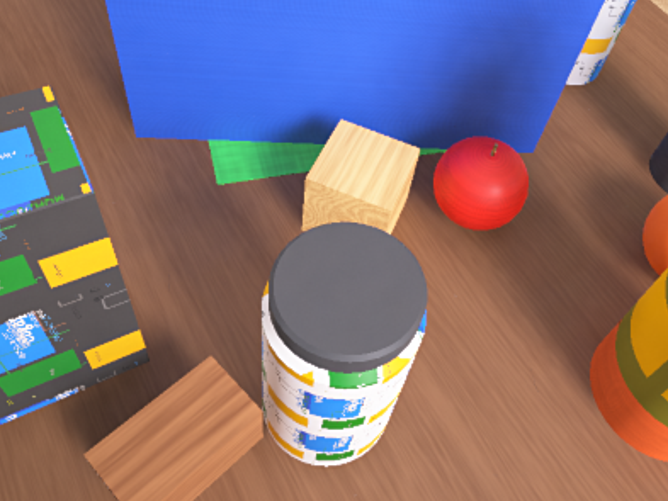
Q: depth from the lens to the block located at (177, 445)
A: about 0.338 m
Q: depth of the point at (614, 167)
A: about 0.514 m
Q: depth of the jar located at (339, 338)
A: about 0.267 m
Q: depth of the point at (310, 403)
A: about 0.300 m
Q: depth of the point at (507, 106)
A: about 0.470 m
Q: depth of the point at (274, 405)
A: about 0.334 m
